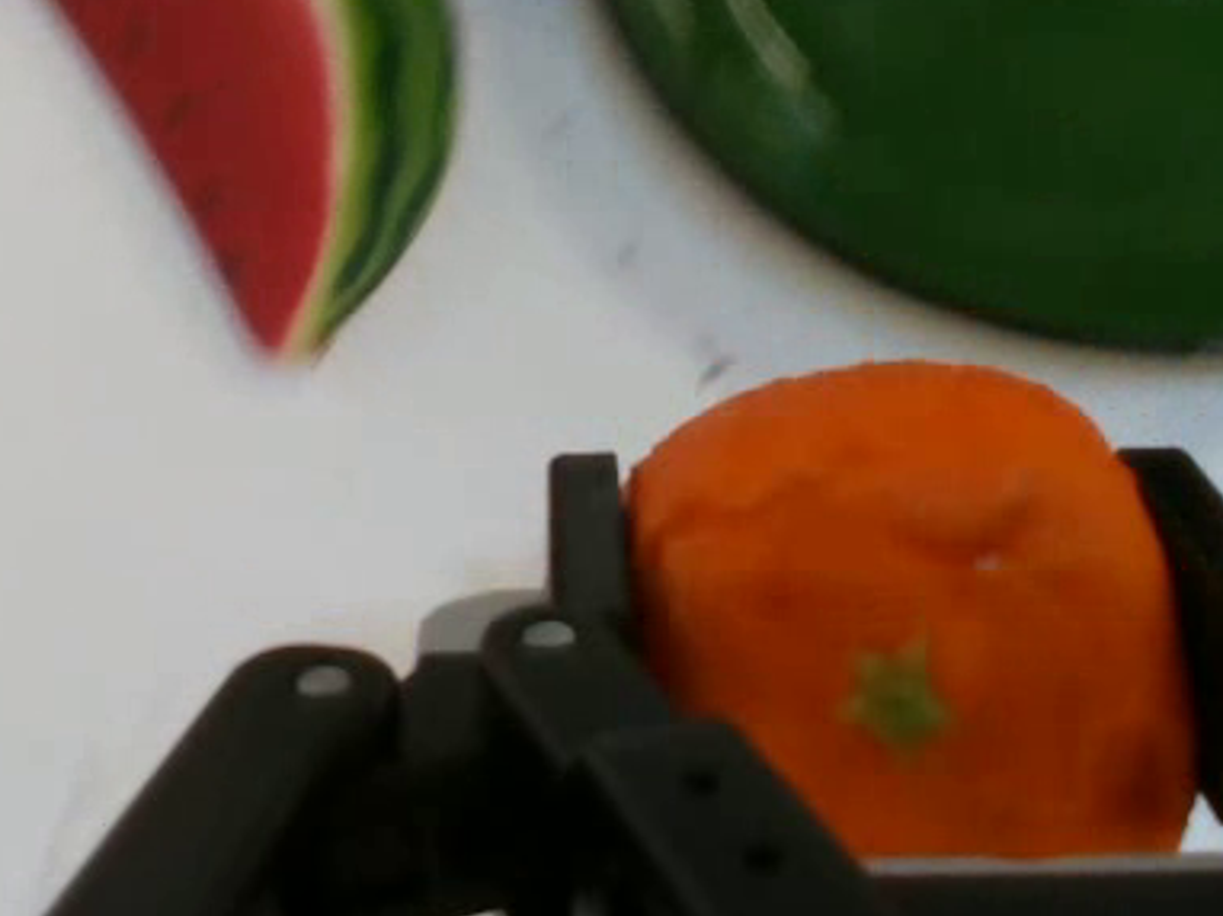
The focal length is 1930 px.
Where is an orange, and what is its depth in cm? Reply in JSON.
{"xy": [904, 613], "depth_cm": 15.1}
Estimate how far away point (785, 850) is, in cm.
10.1
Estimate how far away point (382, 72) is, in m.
0.38
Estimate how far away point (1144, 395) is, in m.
0.36
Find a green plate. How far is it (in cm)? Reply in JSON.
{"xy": [997, 52], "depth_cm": 38.6}
